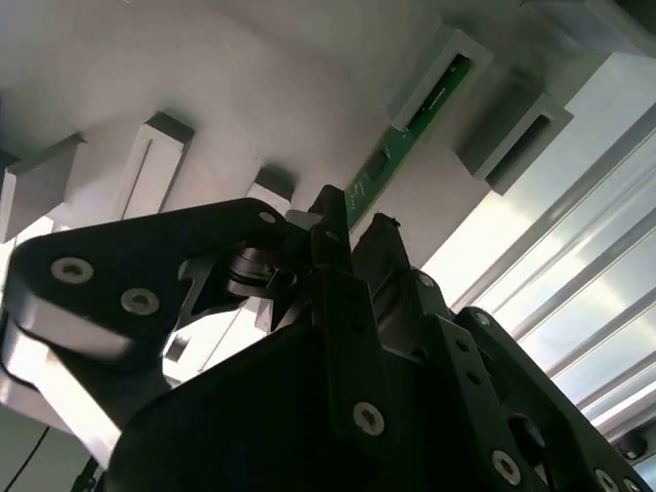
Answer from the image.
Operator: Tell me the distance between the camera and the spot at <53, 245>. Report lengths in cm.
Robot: 7.5 cm
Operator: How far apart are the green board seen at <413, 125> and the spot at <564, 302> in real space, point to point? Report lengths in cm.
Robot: 14.1 cm
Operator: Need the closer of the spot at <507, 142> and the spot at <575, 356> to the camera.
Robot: The spot at <507, 142>
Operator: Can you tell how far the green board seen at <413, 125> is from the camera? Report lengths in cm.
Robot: 14.3 cm
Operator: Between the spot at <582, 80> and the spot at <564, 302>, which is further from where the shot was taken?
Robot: The spot at <564, 302>
